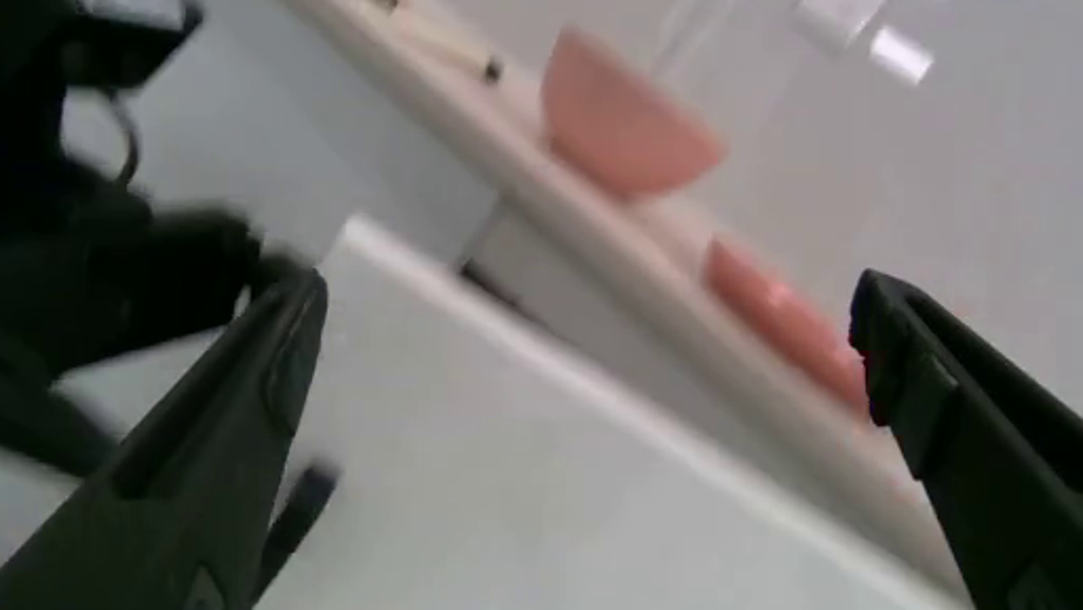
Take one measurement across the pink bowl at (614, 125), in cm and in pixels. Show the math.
Physical span ≈ 12.7 cm
Edges: (546, 72), (687, 182)
Apparent span = √((687 - 546)² + (182 - 72)²) = 179 px
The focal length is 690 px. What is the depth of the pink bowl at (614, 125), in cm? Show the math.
Distance = focal length × physical span / apparent span = 690 × 12.7 / 179 = 49.0 cm
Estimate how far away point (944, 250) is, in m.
0.836
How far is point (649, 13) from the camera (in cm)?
95.6
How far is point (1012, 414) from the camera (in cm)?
9.0
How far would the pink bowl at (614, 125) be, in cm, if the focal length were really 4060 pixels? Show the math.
Distance = focal length × physical span / apparent span = 4060 × 12.7 / 179 = 288.1 cm
